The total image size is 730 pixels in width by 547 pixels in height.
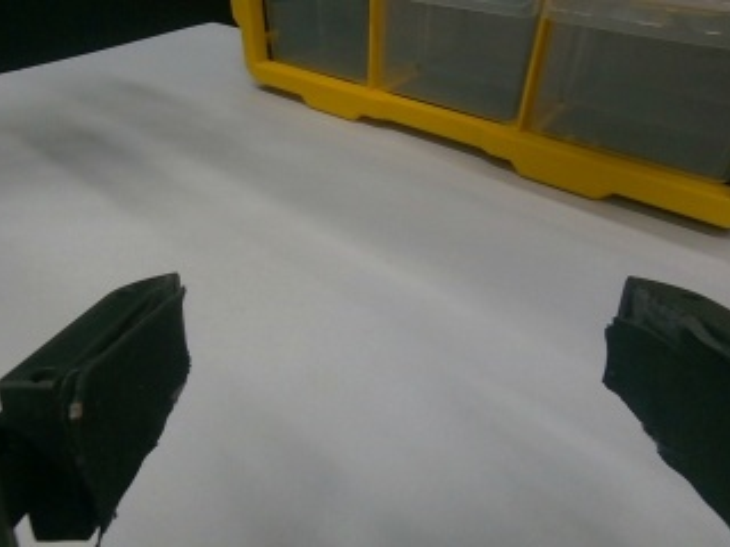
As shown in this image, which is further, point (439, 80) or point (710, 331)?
point (439, 80)

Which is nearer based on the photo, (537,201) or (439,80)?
(537,201)

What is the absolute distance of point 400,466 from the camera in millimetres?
170

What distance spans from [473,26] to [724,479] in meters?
0.300

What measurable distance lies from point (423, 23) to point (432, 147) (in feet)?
0.264

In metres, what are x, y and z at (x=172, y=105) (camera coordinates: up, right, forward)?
(0.144, -0.166, 0.418)

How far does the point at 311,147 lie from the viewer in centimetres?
35.8

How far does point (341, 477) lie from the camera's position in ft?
0.547

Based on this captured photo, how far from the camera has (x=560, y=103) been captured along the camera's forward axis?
11.74 inches

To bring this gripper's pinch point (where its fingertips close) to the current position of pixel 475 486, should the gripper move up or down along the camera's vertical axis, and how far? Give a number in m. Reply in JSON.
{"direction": "down", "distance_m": 0.064}

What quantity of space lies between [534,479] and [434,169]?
0.704 ft

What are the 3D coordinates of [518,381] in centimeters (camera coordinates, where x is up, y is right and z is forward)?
(-4.3, 6.1, 19.8)

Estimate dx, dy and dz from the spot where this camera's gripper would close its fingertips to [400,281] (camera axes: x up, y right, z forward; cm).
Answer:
(0.2, 1.3, 13.2)

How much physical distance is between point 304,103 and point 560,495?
13.98 inches

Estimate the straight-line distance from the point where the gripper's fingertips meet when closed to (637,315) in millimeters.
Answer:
50

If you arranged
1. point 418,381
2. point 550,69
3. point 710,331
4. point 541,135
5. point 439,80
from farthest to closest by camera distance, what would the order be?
point 439,80
point 541,135
point 550,69
point 418,381
point 710,331

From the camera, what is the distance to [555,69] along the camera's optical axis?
0.950 feet

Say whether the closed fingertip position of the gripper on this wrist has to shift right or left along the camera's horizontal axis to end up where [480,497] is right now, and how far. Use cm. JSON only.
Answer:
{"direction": "right", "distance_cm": 3.3}

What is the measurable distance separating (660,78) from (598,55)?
1.31 inches

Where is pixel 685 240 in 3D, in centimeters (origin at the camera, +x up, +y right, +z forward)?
(1.8, 17.1, 27.0)

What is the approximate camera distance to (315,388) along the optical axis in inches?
7.67

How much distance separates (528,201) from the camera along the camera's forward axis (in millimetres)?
301

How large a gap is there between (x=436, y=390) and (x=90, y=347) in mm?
148

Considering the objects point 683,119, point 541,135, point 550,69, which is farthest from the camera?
point 541,135

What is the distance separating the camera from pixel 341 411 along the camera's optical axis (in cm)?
18.7

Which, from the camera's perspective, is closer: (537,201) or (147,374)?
(147,374)

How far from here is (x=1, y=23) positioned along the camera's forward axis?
1.663 ft
